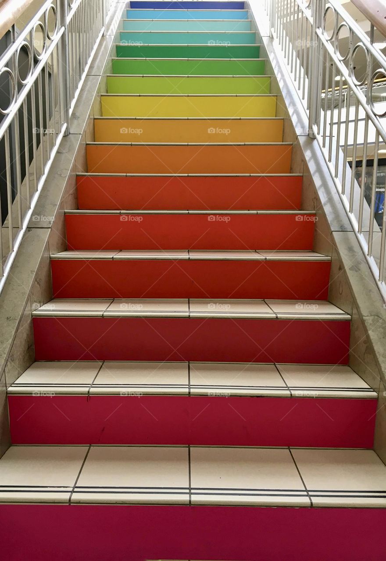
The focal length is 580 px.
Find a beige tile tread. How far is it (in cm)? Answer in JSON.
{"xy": [193, 381], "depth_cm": 215.1}
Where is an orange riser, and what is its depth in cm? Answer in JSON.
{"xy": [189, 192], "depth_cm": 277.7}
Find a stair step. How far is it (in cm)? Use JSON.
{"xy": [190, 404], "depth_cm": 208.6}
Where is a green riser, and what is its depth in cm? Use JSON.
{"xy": [187, 84], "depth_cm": 354.2}
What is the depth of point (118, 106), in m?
3.372
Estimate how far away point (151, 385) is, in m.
2.111
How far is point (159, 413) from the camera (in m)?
2.093
